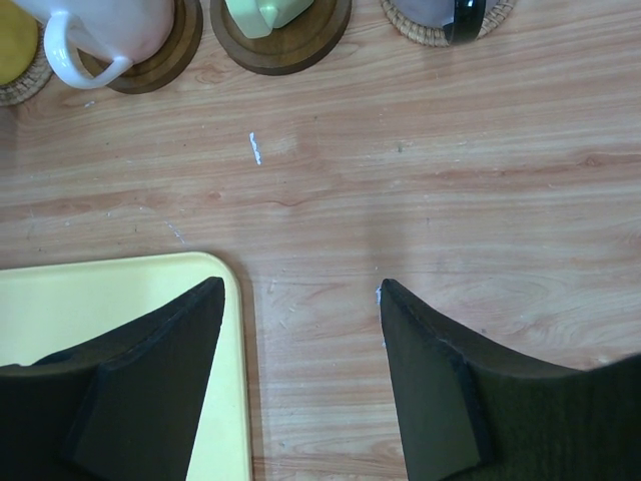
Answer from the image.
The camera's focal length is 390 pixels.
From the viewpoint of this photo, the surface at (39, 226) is 0.325 m away.
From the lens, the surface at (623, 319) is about 0.240 m away.
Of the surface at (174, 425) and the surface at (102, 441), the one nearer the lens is the surface at (102, 441).
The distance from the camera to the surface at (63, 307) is 0.312 m.
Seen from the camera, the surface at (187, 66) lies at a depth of 0.313 m.
